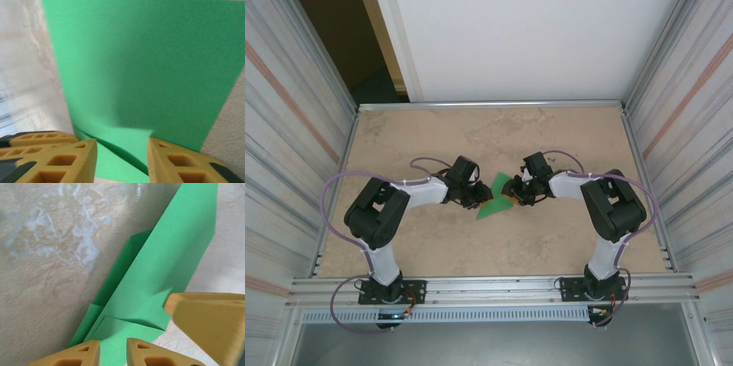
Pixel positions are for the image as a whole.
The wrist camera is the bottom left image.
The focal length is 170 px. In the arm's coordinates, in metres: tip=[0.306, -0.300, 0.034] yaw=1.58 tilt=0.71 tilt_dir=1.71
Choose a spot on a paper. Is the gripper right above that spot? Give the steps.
Paper: pixel (166, 270)
Spot straight below the gripper: (98, 334)
Error right in the picture ≈ 0.060 m
Error up in the picture ≈ 0.028 m
Picture right, in the arm's axes = (cos(yaw), sin(yaw)) = (cos(1.58), sin(1.58)) = (-0.009, 1.000)
Picture up, in the arm's axes = (-sin(yaw), cos(yaw)) = (-1.000, -0.009)
Move = error right × picture right + error up × picture up = 0.060 × (-0.009, 1.000) + 0.028 × (-1.000, -0.009) = (-0.029, 0.060) m
New position = tip + move = (0.306, -0.300) + (-0.029, 0.060) = (0.277, -0.240) m
Length of the move = √((-0.029)² + 0.060²) = 0.067 m
Lined up (within 0.02 m)? 0.067 ≥ 0.02, so no
